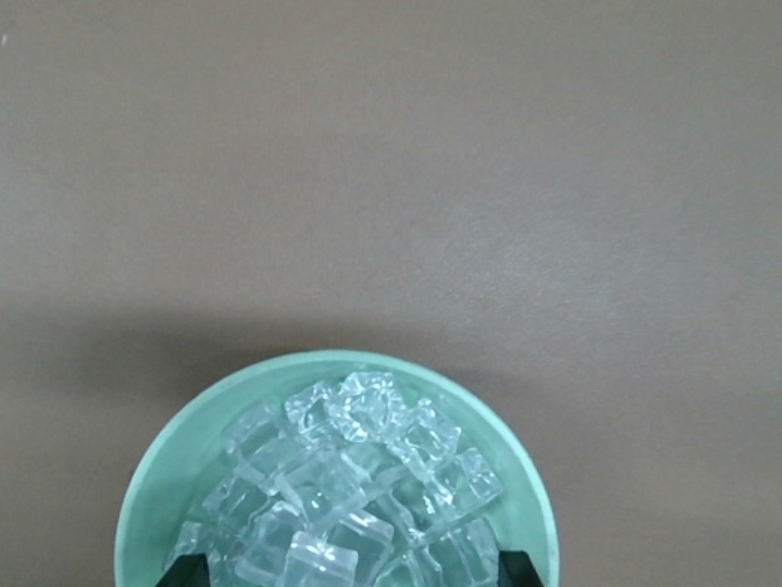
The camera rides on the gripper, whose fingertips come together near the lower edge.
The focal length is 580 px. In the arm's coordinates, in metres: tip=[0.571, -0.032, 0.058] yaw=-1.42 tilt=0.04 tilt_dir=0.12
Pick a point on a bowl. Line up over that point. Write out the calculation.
Bowl: pixel (155, 471)
Spot straight below the gripper: (358, 530)
Error right in the picture ≈ -0.062 m
Error up in the picture ≈ 0.026 m
Picture right, in the arm's axes = (cos(yaw), sin(yaw)) = (cos(-1.42), sin(-1.42)) = (0.150, -0.989)
Picture up, in the arm's axes = (-sin(yaw), cos(yaw)) = (0.989, 0.150)
Move = error right × picture right + error up × picture up = -0.062 × (0.150, -0.989) + 0.026 × (0.989, 0.150) = (0.016, 0.065) m
Target = tip + move = (0.571, -0.032) + (0.016, 0.065) = (0.587, 0.033) m
Length of the move = √(0.016² + 0.065²) = 0.067 m
Lined up already (within 0.02 m)? 0.067 ≥ 0.02, so no
